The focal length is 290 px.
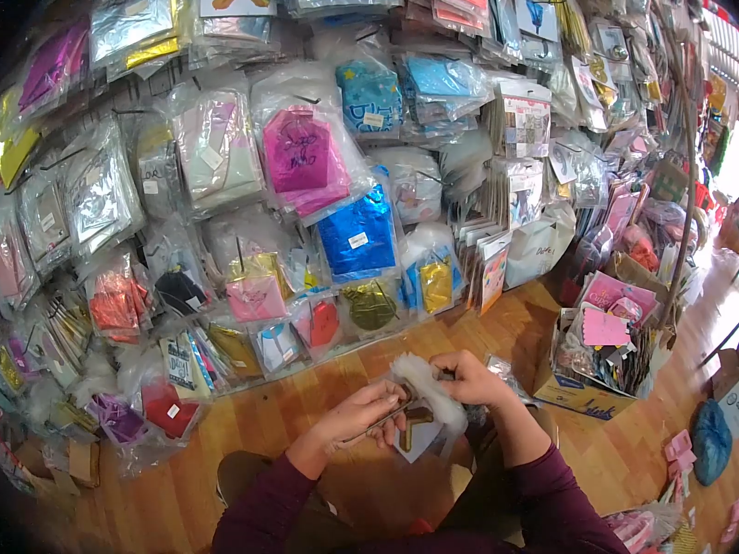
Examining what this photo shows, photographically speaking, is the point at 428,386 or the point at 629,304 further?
the point at 629,304

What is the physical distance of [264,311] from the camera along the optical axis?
0.523 metres

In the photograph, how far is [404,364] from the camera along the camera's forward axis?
38.2 centimetres

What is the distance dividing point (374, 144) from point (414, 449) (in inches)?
23.28

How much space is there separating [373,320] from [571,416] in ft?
2.542

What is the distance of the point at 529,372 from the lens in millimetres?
874

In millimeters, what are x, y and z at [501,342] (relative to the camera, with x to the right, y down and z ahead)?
(506, 253, 985)

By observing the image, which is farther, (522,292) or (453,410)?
(522,292)

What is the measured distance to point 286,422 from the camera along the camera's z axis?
794 millimetres

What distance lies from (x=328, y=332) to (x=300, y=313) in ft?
0.420

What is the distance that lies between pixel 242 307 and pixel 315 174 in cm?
28.7

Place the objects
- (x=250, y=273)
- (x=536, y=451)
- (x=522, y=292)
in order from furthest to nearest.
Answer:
(x=522, y=292)
(x=250, y=273)
(x=536, y=451)

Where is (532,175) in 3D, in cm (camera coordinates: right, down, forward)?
(41.9, -26.6, 61.3)

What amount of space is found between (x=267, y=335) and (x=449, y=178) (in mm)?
533

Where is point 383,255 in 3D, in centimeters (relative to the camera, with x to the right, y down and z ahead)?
(2.9, -4.3, 57.8)

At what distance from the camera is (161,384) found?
0.535m

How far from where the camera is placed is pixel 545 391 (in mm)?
743

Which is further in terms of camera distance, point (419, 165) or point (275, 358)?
point (275, 358)

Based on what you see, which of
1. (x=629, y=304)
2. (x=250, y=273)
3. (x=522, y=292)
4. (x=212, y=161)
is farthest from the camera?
(x=522, y=292)

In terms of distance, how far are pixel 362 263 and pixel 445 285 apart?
291 millimetres

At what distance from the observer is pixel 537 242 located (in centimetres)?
87.2

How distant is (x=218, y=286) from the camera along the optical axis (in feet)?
1.681

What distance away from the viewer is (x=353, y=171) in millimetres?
440
